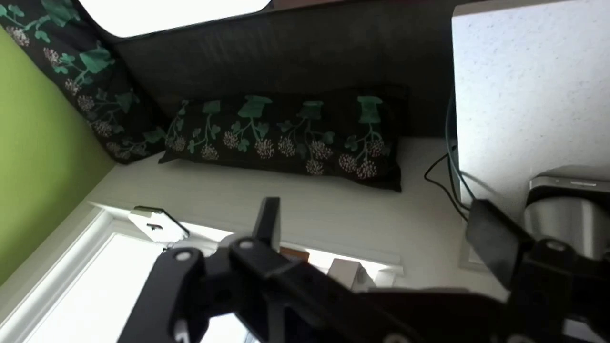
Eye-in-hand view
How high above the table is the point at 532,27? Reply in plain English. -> Its height is 0.0 centimetres.
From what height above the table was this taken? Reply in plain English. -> It's 58.0 centimetres up.
